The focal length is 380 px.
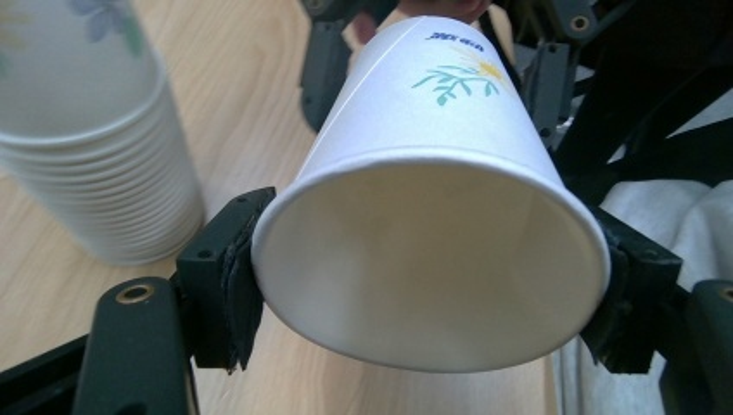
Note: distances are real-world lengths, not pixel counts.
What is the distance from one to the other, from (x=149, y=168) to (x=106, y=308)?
12.2 cm

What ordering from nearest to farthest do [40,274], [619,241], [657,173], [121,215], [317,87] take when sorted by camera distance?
[619,241], [317,87], [121,215], [40,274], [657,173]

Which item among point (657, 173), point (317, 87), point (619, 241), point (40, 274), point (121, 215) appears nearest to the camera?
point (619, 241)

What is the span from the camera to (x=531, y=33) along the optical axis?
0.439 ft

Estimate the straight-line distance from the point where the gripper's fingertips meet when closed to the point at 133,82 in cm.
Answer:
11.2

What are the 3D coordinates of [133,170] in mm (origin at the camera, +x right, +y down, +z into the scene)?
(-99, -16, 159)

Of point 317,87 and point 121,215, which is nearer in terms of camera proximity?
point 317,87

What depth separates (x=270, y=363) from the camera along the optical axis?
0.656 ft

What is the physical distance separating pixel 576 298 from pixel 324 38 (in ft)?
0.386

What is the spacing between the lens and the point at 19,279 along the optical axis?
19.9 centimetres

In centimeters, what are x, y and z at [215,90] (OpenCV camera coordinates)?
(-12.1, -9.3, 29.8)

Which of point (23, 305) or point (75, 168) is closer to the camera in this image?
point (75, 168)

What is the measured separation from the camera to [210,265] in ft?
0.221

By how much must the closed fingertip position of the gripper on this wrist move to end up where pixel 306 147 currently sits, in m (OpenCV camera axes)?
(-0.055, -0.047, 0.173)

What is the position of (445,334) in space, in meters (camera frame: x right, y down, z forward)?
(0.018, 0.028, 0.084)

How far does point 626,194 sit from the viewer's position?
0.292 meters

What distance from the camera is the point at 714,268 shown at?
23.9 centimetres

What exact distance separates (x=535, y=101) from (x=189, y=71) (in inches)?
11.00

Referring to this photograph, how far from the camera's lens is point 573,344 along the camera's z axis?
0.758 ft

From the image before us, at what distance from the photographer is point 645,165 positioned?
0.331m

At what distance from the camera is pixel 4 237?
0.208 meters

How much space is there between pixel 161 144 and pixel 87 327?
108 millimetres

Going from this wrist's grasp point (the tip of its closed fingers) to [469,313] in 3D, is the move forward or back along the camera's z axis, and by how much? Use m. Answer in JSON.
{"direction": "back", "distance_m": 0.030}

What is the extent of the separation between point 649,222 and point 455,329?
0.269 m

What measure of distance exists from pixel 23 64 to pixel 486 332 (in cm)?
15.0

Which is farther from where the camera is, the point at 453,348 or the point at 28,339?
the point at 28,339

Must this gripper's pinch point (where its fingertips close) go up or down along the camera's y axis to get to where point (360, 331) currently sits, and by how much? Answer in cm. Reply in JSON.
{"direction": "down", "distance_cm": 2.6}
